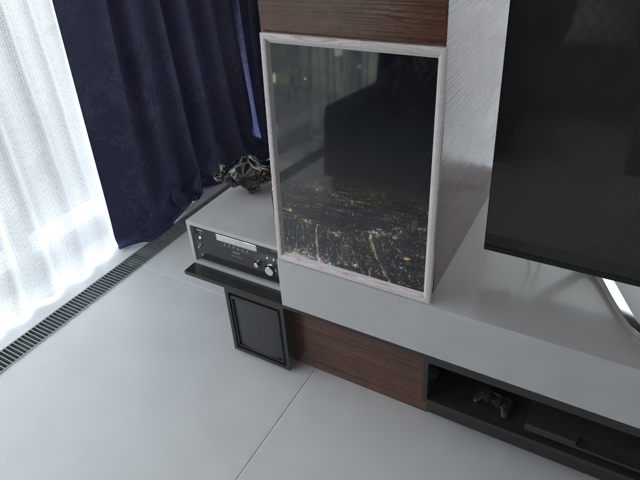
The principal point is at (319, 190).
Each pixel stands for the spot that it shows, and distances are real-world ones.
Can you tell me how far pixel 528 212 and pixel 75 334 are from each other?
1800 mm

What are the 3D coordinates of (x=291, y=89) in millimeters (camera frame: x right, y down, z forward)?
(-75, -268, 1463)

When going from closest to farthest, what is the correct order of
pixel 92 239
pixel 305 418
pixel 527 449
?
pixel 527 449
pixel 305 418
pixel 92 239

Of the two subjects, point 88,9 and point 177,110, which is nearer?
point 88,9

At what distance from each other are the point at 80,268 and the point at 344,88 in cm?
174

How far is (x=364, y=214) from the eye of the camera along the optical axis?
1.51 meters

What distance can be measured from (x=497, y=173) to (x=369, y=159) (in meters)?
0.34

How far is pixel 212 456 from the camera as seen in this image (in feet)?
5.64

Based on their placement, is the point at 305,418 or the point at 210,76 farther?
the point at 210,76

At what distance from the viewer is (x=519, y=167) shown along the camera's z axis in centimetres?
142

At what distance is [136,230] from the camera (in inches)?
109

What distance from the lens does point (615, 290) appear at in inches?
58.9

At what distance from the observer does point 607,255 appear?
141 centimetres

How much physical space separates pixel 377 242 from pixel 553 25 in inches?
27.4

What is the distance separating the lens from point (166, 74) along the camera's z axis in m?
2.72

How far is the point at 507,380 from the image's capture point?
1501 millimetres

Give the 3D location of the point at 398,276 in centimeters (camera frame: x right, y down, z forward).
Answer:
(22, 24, 155)

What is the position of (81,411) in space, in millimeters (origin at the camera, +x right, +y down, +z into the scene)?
(-819, 759, 1897)

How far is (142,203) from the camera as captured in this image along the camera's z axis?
2780 mm

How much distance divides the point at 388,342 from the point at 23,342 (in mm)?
1525

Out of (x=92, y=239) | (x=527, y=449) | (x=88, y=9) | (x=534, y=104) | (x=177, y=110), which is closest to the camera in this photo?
(x=534, y=104)

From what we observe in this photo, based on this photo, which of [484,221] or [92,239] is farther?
[92,239]

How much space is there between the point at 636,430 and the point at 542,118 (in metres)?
0.81
